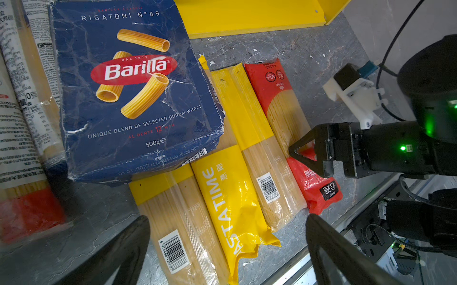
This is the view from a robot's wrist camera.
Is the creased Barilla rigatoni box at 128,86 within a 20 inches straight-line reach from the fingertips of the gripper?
yep
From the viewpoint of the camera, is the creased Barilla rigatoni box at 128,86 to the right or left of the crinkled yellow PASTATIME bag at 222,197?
left
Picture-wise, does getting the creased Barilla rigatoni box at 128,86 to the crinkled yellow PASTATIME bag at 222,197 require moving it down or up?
down
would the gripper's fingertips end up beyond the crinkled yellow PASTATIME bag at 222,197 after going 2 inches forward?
nope
